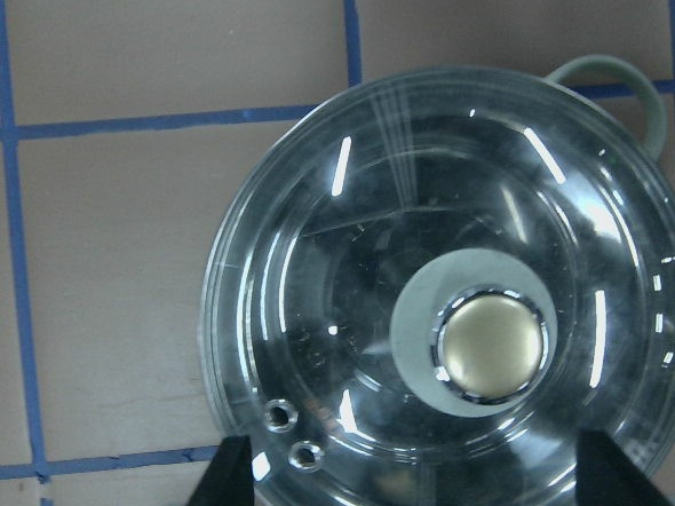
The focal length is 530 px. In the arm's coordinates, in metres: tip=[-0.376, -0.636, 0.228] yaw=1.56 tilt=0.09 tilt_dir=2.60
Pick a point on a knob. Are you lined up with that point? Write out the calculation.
Knob: at (492, 346)
Going straight down, the gripper lands at: (372, 326)
Offset right in the image ≈ 0.034 m
Offset up in the image ≈ 0.022 m, ignoring height (the point only appears below the landing spot because of the viewpoint)
Image right, in the arm's axes = (cos(yaw), sin(yaw)) = (cos(1.56), sin(1.56)) = (0.011, 1.000)
Image up, in the arm's axes = (-sin(yaw), cos(yaw)) = (-1.000, 0.011)
Move = offset right * image right + offset up * image up = 0.034 * (0.011, 1.000) + 0.022 * (-1.000, 0.011) = (-0.022, 0.034) m
Goal = tip + move = (-0.376, -0.636) + (-0.022, 0.034) = (-0.398, -0.602) m
Length of the move = sqrt((-0.022)^2 + 0.034^2) = 0.040 m
Lined up (within 0.02 m)? 0.040 >= 0.02, so no
